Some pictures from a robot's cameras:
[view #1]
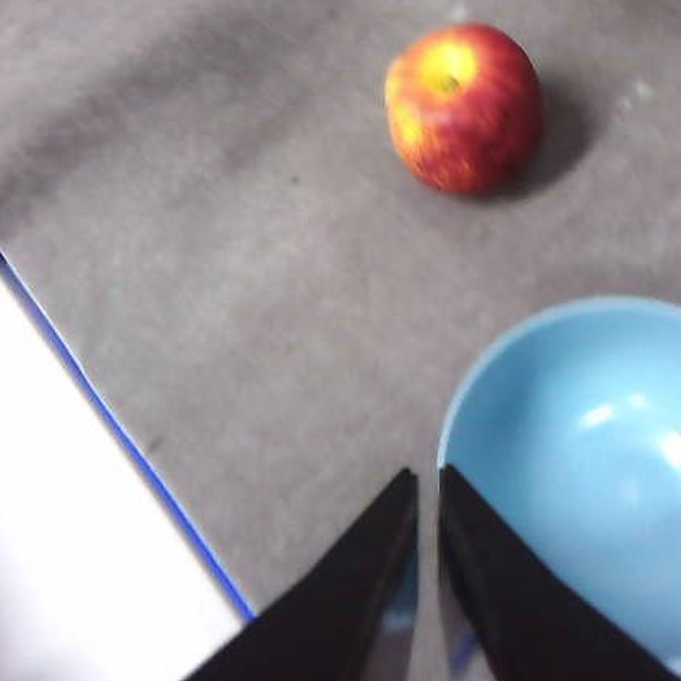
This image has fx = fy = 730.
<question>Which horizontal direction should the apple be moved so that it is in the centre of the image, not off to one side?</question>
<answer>Left.</answer>
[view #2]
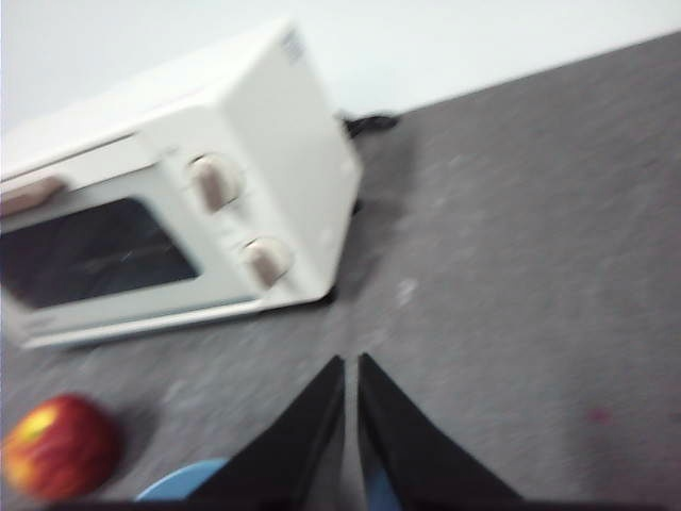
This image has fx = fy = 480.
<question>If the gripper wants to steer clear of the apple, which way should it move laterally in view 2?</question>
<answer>Right.</answer>
